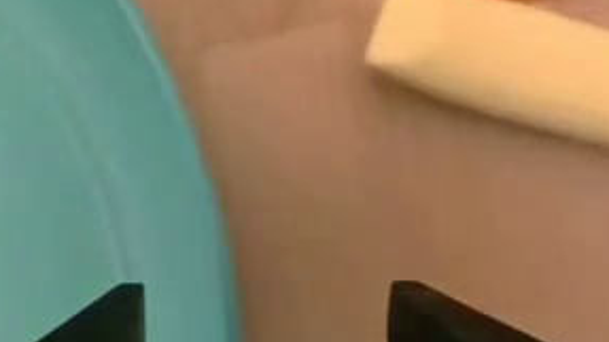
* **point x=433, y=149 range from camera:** 5.4 inches
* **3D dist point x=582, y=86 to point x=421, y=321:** 2.1 inches
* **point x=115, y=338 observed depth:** 3.2 inches
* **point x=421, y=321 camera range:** 3.8 inches
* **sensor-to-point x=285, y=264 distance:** 5.6 inches
